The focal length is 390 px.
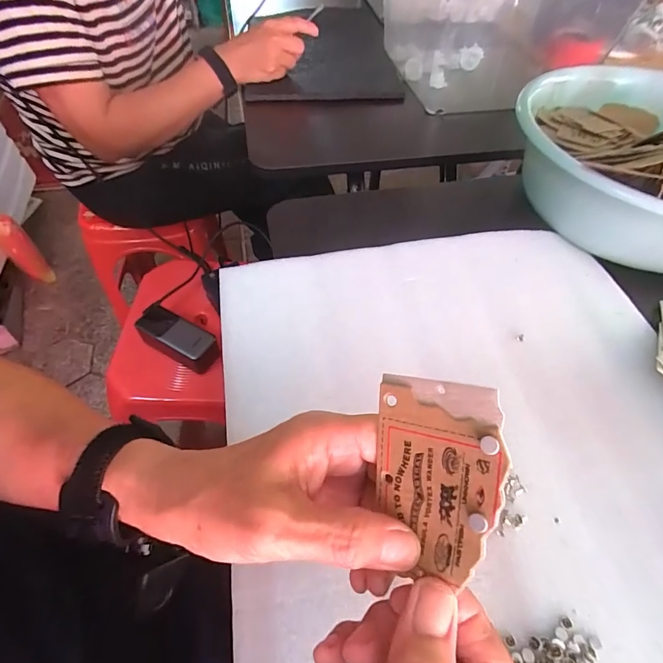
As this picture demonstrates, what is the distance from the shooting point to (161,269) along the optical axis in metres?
0.76

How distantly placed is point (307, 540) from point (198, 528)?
4.8 cm

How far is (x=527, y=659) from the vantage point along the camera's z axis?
20.9 cm

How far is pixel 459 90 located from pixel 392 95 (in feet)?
1.10

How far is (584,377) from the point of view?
1.040ft

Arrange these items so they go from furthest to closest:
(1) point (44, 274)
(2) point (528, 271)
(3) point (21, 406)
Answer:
1. (1) point (44, 274)
2. (2) point (528, 271)
3. (3) point (21, 406)

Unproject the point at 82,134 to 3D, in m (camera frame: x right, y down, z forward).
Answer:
(-0.380, -0.300, 0.595)

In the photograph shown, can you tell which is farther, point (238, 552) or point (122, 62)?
point (122, 62)

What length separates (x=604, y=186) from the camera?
324 mm

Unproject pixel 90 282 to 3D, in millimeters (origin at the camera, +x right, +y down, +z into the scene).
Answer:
(-841, -170, 1361)

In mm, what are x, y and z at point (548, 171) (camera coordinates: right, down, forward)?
(223, -165, 401)

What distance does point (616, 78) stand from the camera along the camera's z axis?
18.59 inches

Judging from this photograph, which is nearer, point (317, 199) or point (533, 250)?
point (533, 250)

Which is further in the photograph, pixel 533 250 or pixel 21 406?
pixel 533 250

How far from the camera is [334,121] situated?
1.989ft

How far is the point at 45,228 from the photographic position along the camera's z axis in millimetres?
1598

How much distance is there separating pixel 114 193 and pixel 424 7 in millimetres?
728

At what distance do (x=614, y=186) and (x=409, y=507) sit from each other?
31.5 centimetres

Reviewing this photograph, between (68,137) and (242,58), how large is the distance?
0.35 metres

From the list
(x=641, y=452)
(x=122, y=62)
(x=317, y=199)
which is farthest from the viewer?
(x=122, y=62)

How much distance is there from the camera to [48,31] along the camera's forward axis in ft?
1.68

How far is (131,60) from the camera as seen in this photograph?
2.073 ft

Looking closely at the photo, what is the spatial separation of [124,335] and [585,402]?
70.1 centimetres
